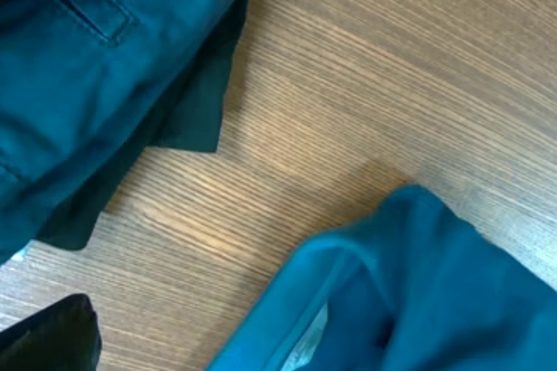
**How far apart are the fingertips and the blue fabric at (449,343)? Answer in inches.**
It's 6.2 in.

